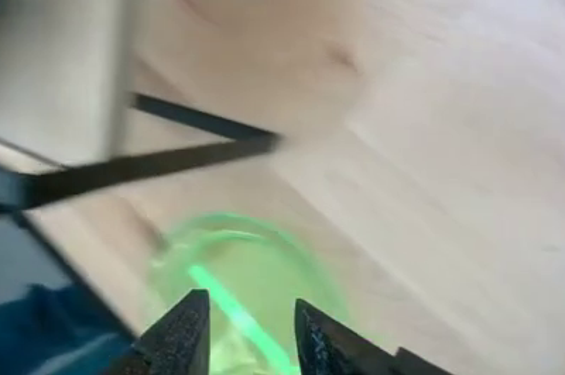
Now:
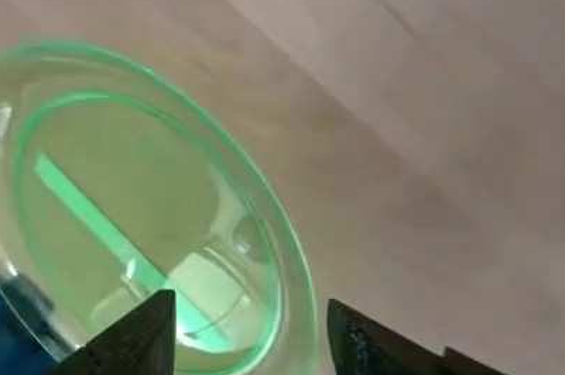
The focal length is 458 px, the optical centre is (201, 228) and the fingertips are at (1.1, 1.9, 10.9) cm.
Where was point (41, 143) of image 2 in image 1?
[201, 258]
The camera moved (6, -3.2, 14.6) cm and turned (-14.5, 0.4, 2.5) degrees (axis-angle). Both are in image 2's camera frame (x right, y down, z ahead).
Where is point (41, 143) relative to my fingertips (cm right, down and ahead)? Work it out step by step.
Match in image 1: (201, 258)
Lens distortion: small
With the camera's turn undone = (201, 258) rotated by (14.5, -0.4, -2.5) degrees = (197, 141)
Shift in x = 197 - 41 = 156 px
Pixels from centre = 197 - 201 = -4 px
Depth = (focal length * move right - pixels from centre * move ahead) / shift = (458 * 6 - (-4) * 14.6) / 156 = (2748 - (-58.4)) / 156 = 2806.4 / 156 = 18.0 cm
Right of the camera = (x - centre x) * depth / focal length = (41 - 201) * 18.0 / 458 = -6.3 cm
Down from the camera = (y - centre y) * depth / focal length = (143 - 228) * 18.0 / 458 = -3.3 cm
From the fingertips = (right, down, depth) - fingertips = (-6.3, -3.3, 18.0) - (1.1, 1.9, 10.9) = (-7.4, -5.2, 7.1) cm
Is that point where the fingertips would close? no
